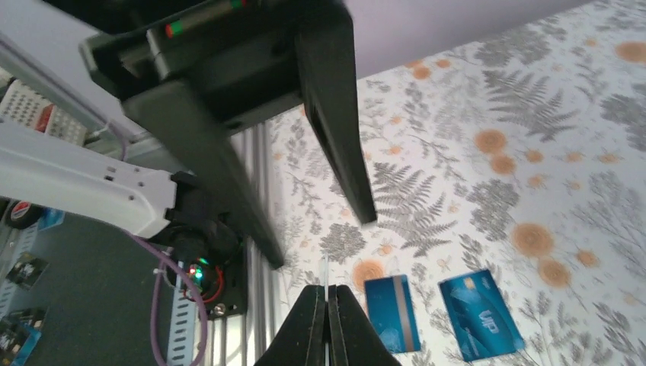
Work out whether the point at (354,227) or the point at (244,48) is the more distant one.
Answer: Probably the point at (354,227).
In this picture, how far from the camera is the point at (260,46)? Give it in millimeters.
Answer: Roughly 116 mm from the viewpoint.
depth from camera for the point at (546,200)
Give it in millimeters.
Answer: About 393 mm.
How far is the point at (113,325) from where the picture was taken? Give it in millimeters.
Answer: It's roughly 481 mm from the lens.
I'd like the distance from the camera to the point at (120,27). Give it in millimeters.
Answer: The point at (120,27) sits about 113 mm away.
